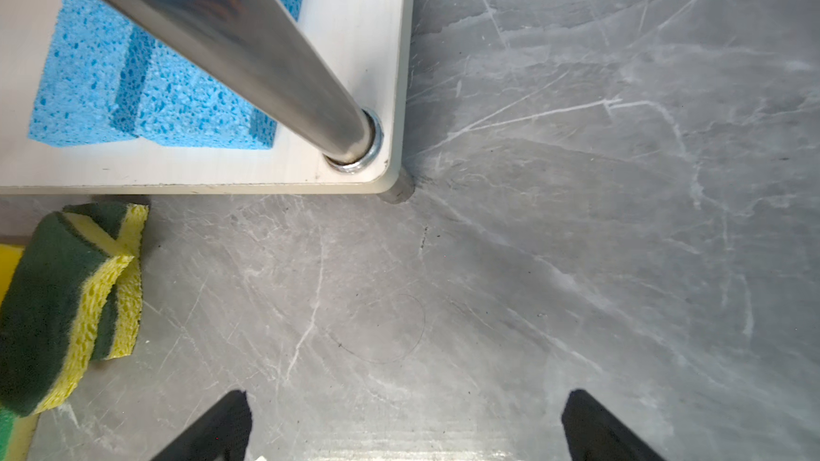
Would the blue sponge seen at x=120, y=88 survive a crop that discards everything to the right of the gripper?
yes

Would an arrow drawn from the gripper pointing toward the blue sponge aim to the left or right?
left

